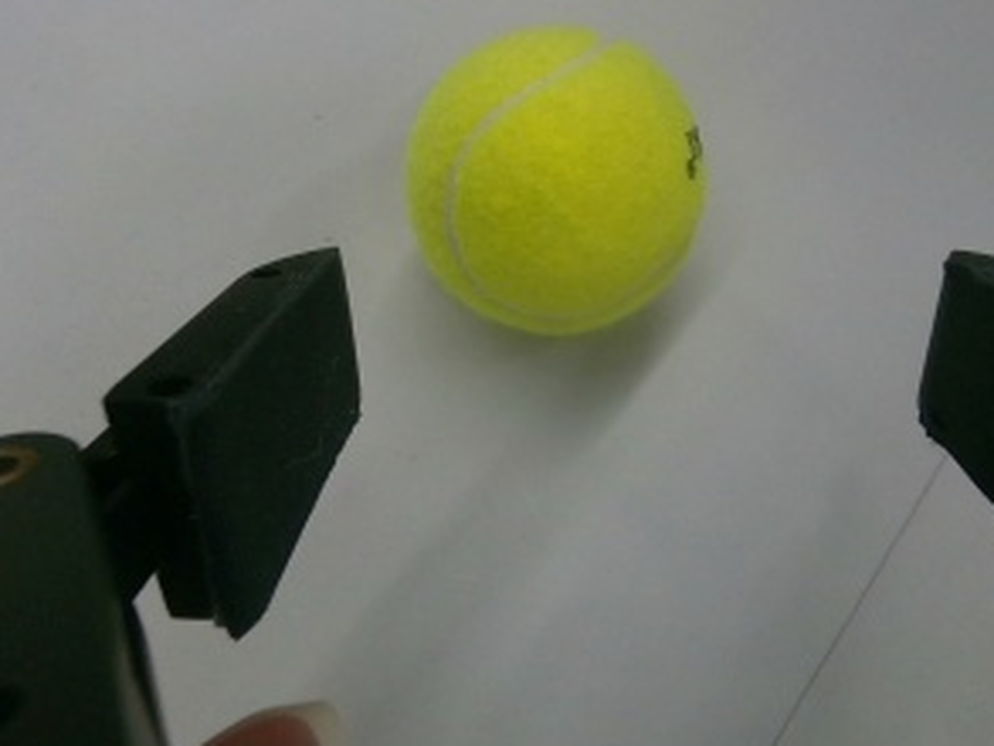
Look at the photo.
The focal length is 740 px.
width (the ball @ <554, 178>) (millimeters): 59
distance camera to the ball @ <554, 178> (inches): 5.3
